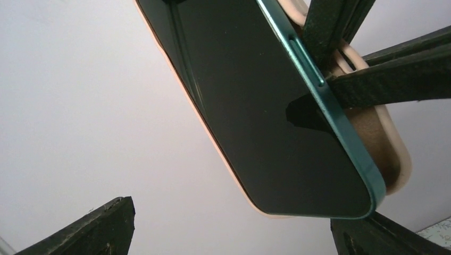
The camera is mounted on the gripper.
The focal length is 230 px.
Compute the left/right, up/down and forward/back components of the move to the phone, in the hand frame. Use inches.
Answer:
1.0 inches to the right, 1.0 inches up, 0.0 inches back
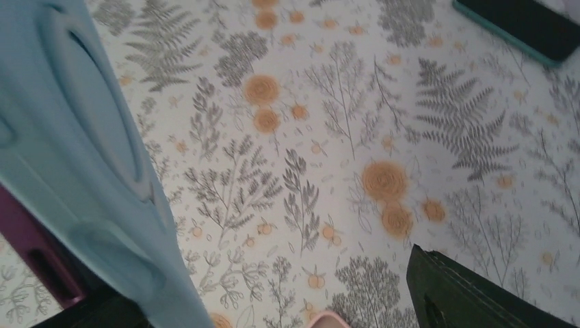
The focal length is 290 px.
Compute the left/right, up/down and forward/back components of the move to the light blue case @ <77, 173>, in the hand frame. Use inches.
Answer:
1.6 inches to the left, 1.8 inches up, 0.9 inches back
